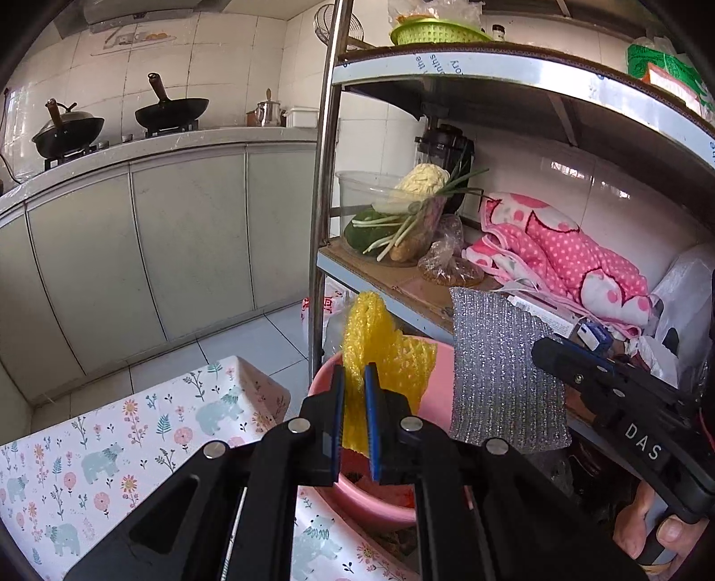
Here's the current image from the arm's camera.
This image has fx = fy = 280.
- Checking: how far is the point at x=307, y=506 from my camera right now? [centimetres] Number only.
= 18.1
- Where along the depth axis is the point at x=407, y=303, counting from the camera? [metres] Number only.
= 0.426
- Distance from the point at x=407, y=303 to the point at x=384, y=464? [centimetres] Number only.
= 37.1
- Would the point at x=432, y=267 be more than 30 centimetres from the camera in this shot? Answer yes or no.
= yes
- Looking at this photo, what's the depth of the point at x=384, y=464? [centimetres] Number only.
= 6.5
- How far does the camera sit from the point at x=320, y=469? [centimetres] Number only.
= 6.4
